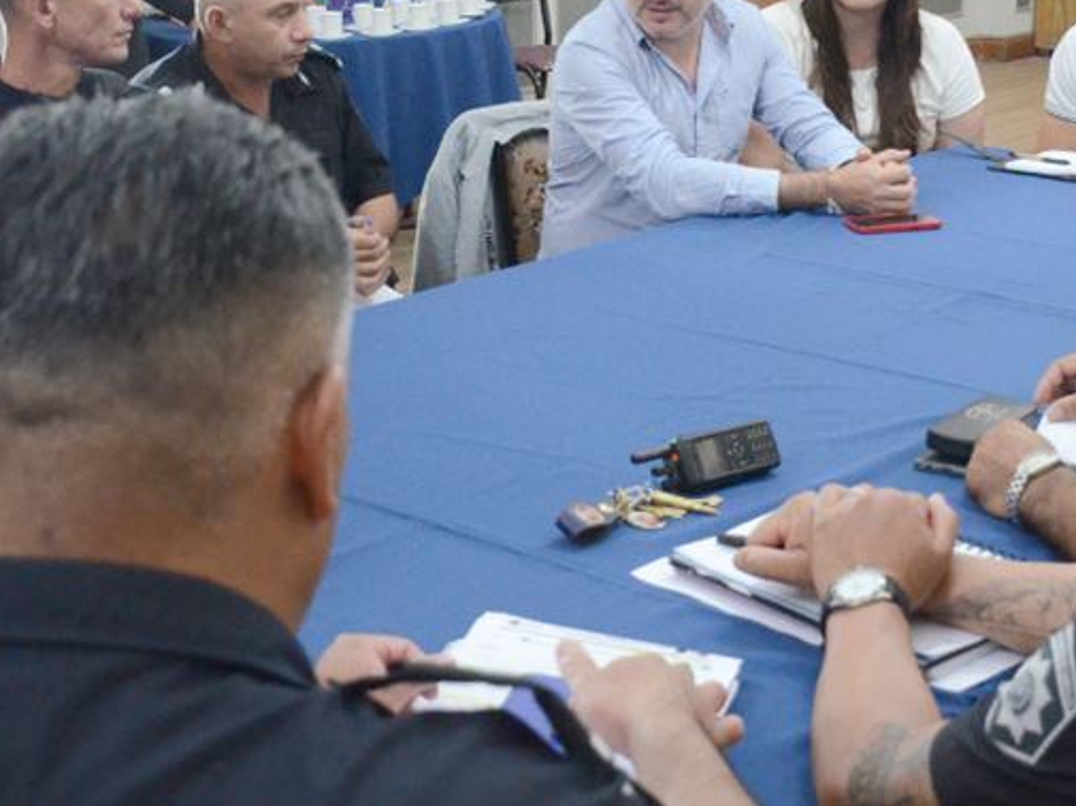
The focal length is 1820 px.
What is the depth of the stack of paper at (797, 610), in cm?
161.1
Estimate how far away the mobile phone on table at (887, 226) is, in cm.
316.2
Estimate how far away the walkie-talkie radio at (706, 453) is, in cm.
194.0
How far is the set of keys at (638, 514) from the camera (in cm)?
184.2
